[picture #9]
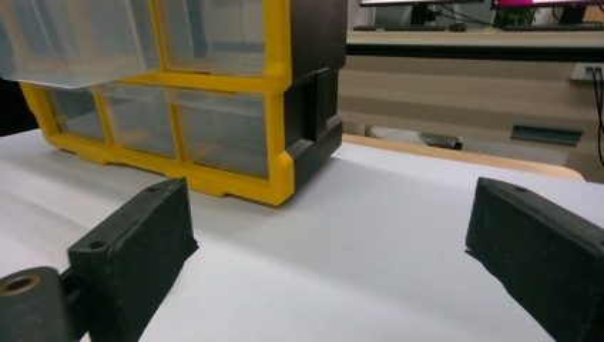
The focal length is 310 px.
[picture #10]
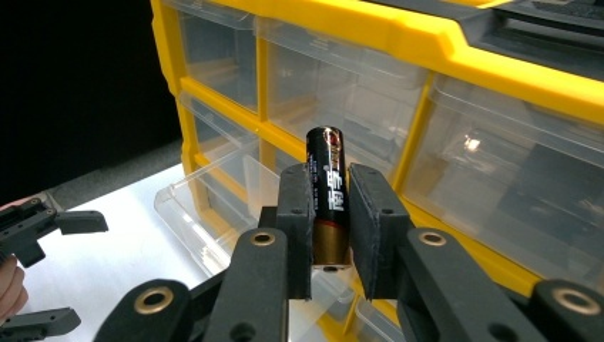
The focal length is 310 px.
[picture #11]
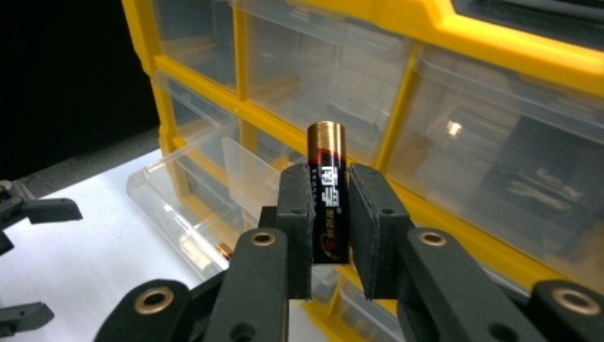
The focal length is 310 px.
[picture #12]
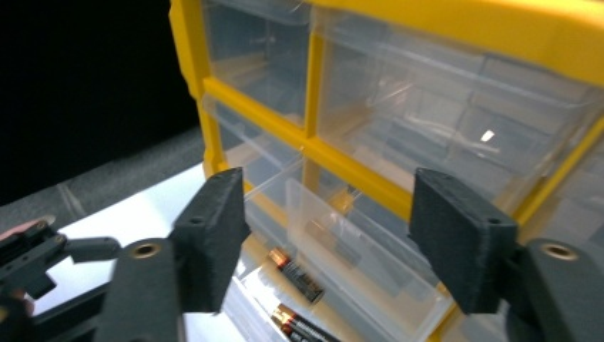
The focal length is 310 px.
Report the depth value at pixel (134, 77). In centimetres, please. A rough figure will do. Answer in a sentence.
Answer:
I'd say 115 cm.
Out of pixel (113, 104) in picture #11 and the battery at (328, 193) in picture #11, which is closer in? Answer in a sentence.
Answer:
The battery at (328, 193) in picture #11 is closer to the camera.
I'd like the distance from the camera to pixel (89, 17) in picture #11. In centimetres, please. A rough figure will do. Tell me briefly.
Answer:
Roughly 102 cm from the viewpoint.
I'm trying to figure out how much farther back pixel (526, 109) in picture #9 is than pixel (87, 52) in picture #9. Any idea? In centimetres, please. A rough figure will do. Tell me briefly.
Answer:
94 cm more distance.
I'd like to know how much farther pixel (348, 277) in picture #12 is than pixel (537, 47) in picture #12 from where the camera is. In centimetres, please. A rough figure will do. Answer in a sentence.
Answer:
The gap is 12 cm.
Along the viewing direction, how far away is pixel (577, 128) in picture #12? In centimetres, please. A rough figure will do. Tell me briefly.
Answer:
Approximately 10 cm.
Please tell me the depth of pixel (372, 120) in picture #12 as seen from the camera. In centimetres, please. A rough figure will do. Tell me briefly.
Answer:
Close to 16 cm.
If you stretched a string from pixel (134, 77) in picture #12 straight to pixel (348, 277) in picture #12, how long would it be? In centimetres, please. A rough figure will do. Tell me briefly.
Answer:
Roughly 122 cm.
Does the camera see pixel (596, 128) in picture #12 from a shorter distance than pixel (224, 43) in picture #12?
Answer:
Yes.
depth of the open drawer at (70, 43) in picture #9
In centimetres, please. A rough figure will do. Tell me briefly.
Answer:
Maybe 23 cm.
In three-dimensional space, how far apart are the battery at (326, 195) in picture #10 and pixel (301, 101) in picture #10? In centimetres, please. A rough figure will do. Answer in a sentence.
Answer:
I'd say 12 cm.
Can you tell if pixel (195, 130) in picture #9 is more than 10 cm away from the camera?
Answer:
Yes.
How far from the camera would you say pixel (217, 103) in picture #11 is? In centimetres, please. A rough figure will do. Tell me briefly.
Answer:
Looks like 26 cm.
